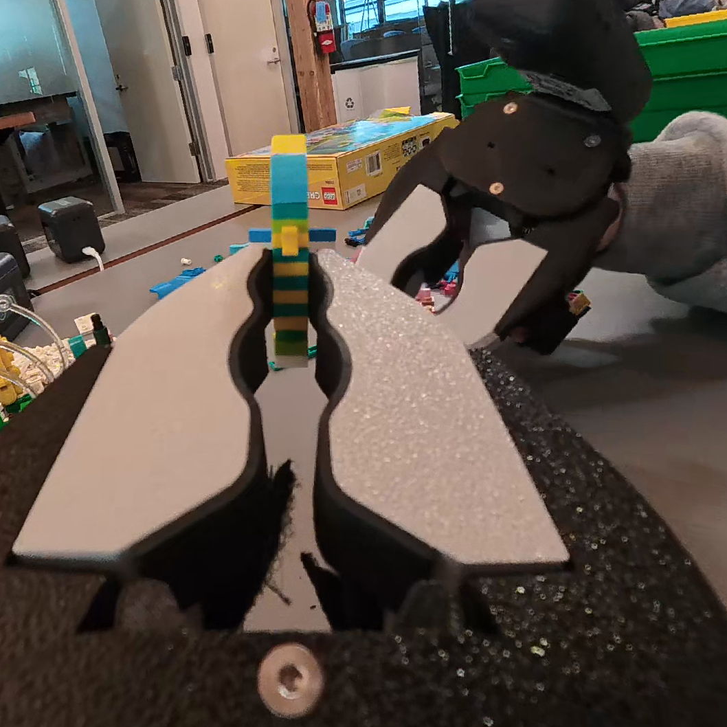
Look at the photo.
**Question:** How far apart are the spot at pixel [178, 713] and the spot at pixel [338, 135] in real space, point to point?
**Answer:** About 74.6cm

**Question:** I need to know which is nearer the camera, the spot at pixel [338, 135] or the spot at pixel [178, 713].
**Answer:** The spot at pixel [178, 713]

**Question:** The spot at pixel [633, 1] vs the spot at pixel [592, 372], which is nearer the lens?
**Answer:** The spot at pixel [592, 372]

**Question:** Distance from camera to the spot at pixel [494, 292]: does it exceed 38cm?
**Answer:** No

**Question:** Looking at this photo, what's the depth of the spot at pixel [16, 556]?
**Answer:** About 6.1cm

